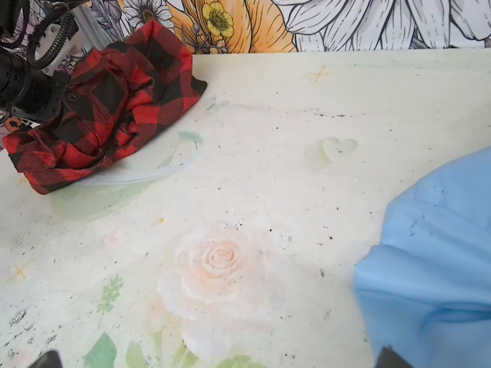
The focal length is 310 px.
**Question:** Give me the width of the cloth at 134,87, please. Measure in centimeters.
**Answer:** About 12.9 centimeters

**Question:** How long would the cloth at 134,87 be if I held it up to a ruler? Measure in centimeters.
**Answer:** About 26.6 centimeters

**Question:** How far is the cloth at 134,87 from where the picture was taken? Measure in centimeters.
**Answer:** About 43.7 centimeters

